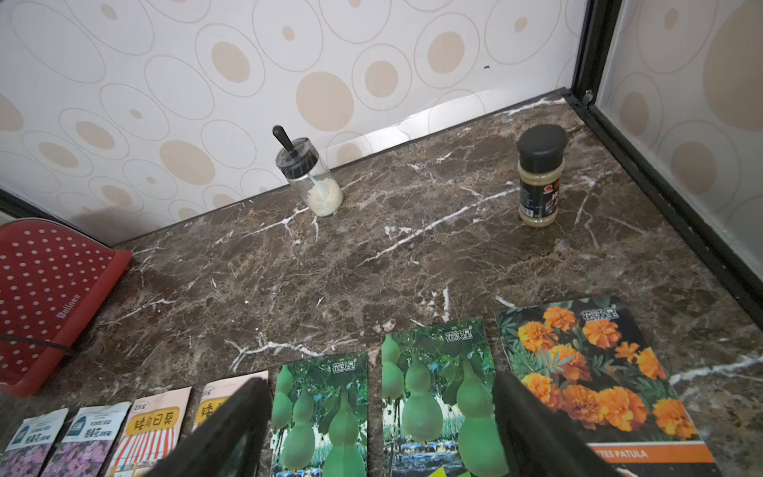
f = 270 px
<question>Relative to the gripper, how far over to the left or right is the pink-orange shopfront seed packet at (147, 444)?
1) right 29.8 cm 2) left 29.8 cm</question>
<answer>2</answer>
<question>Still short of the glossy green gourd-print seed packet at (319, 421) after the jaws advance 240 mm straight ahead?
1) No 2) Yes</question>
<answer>1</answer>
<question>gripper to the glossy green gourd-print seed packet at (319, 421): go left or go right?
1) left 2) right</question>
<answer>1</answer>
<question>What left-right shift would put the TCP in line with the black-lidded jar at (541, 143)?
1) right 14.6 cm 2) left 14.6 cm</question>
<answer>1</answer>
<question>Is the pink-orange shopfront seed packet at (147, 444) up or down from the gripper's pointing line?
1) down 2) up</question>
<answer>1</answer>
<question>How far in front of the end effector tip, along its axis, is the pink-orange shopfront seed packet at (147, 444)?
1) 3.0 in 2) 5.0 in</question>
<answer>2</answer>
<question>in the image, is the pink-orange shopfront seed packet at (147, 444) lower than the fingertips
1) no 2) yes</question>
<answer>2</answer>
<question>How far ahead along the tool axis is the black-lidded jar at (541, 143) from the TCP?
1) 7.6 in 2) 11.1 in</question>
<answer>1</answer>
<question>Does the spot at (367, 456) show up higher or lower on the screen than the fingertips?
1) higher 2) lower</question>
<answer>2</answer>
